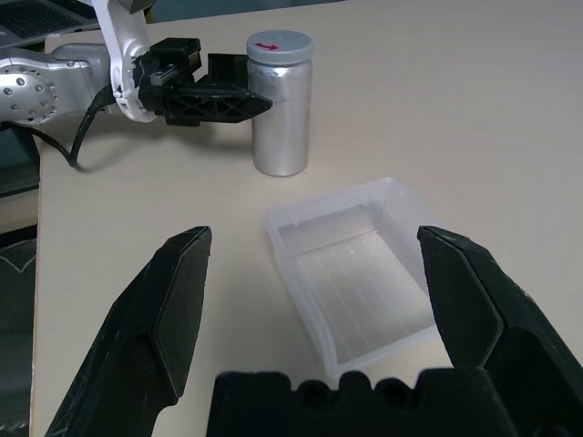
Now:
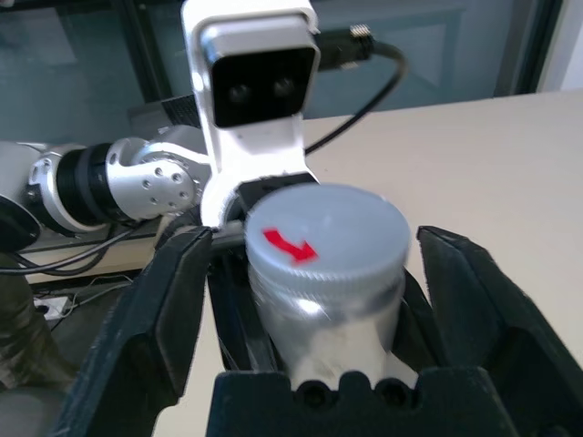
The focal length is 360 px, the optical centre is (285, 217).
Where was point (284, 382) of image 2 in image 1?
on the gripper
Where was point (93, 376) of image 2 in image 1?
on the gripper
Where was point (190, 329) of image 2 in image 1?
on the gripper
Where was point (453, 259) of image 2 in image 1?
on the gripper
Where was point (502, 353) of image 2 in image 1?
on the gripper
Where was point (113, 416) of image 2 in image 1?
on the gripper
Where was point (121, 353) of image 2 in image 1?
on the gripper
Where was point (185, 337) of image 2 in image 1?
on the gripper
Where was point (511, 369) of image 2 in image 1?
on the gripper
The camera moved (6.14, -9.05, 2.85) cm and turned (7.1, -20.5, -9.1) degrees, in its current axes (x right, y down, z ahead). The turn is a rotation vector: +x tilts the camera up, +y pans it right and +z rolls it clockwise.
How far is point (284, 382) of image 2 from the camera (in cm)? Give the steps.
Same point in image 1: it moves with the camera, so can't triangulate
Depth ≈ 6.1 cm
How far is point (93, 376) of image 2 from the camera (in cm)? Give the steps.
Same point in image 1: it moves with the camera, so can't triangulate
Depth ≈ 6.7 cm
